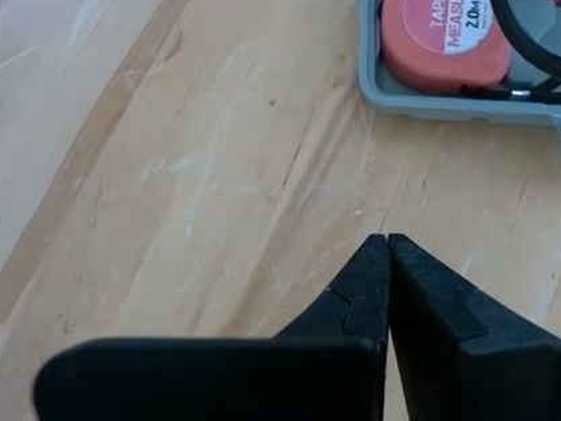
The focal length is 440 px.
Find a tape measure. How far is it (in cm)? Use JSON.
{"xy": [445, 46], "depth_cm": 19.7}
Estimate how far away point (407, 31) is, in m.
0.20
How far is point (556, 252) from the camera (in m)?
0.20
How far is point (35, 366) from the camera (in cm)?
19.3
